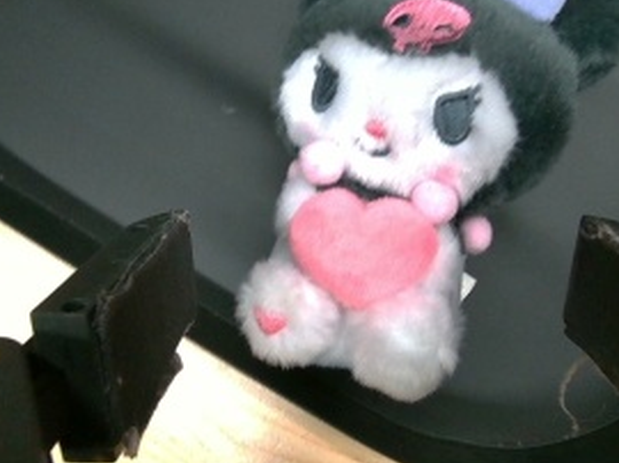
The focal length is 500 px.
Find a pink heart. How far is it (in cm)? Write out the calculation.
Location: (365, 241)
Edge pixels: (314, 194), (406, 287)
Span in pixels = √((406 - 314)² + (287 - 194)²) = 131 px
True span ≈ 2.9 cm
Depth = focal length × true span / span in pixels = 500 × 2.9 / 131 = 11.1 cm
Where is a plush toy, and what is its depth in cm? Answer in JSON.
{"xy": [452, 42], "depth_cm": 10.8}
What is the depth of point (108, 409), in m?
0.068
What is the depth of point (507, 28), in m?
0.107
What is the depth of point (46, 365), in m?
0.065
